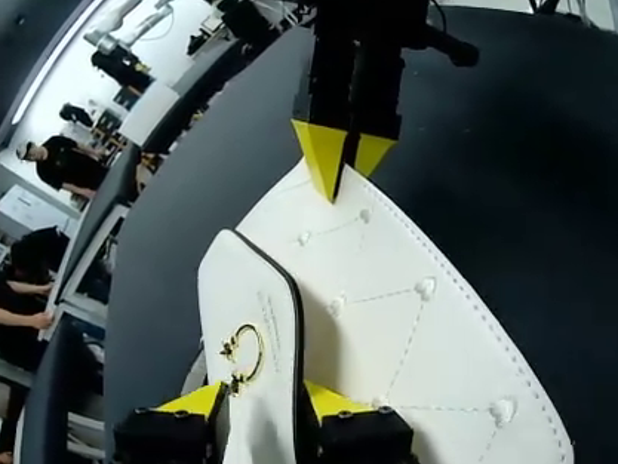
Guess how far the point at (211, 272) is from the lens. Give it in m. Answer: 0.192m
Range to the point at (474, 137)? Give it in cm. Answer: 19.1cm
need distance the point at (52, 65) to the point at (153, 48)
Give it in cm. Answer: 192.8cm
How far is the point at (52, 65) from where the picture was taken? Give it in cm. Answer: 358.7cm
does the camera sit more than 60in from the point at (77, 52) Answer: Yes
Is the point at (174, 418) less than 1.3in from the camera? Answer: No
